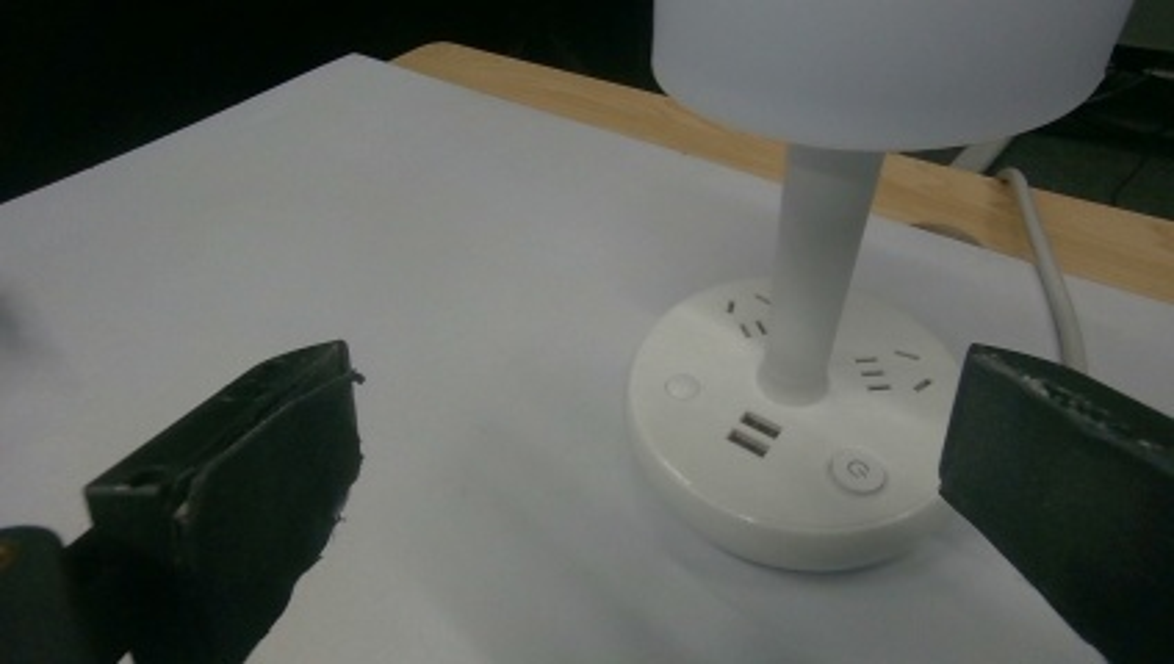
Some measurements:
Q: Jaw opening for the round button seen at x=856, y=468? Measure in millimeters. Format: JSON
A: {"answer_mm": 16}
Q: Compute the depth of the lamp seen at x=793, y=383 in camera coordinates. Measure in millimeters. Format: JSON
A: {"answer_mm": 200}
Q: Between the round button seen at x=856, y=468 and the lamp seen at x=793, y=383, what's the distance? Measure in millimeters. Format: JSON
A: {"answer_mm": 33}
